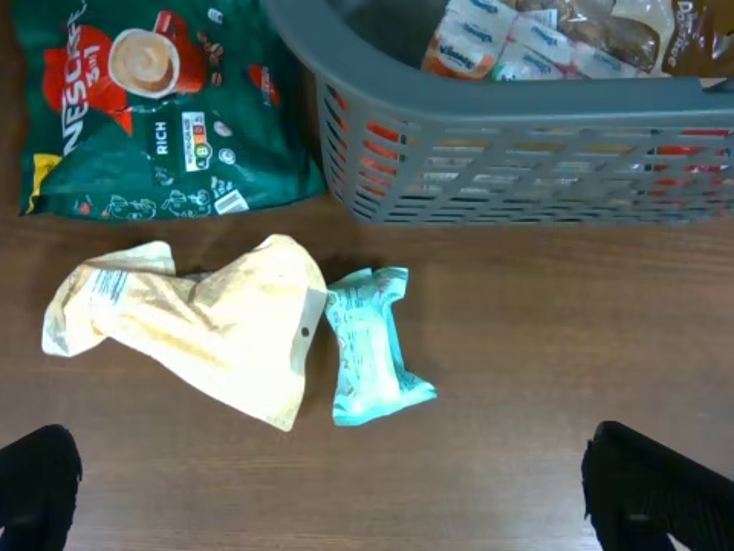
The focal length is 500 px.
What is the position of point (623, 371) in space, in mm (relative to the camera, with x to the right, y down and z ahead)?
(228, 85, 449)

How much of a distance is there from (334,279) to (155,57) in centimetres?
22.2

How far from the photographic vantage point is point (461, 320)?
43.8 cm

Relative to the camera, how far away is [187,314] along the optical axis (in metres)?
0.377

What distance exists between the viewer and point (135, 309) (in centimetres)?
37.4

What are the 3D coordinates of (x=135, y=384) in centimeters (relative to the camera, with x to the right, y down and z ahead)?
(-18.6, 8.8, 39.0)

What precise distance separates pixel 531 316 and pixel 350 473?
0.207m

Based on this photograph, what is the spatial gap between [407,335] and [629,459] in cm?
34.6

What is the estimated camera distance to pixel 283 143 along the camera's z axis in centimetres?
41.3

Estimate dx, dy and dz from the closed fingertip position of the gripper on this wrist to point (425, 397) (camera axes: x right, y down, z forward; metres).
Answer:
(0.051, 0.063, 0.301)

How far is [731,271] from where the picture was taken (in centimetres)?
48.4

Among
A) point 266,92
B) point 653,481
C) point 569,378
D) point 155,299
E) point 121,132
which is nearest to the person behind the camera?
point 653,481

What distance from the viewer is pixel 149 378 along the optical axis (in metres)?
0.393

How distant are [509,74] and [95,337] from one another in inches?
14.78

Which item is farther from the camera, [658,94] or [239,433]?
[239,433]

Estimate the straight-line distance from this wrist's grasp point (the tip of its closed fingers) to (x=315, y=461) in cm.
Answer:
32.6

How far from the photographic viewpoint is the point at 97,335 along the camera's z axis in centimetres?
37.3

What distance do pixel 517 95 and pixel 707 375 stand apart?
0.421 m

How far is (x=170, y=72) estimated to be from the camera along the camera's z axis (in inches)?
14.49

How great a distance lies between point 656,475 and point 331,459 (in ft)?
1.154

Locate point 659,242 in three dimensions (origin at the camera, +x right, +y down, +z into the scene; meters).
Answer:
(0.278, -0.031, 0.480)

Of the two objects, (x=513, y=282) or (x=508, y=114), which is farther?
(x=513, y=282)

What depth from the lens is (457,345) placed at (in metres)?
0.433

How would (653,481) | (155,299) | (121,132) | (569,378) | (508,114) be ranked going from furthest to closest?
1. (569,378)
2. (155,299)
3. (121,132)
4. (508,114)
5. (653,481)

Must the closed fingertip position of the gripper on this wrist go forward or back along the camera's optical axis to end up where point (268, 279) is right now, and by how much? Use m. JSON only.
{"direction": "forward", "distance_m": 0.289}

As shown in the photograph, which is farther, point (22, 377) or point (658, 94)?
point (22, 377)

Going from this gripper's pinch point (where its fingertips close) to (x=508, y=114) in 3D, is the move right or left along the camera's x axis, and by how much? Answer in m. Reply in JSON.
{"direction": "right", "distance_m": 0.050}
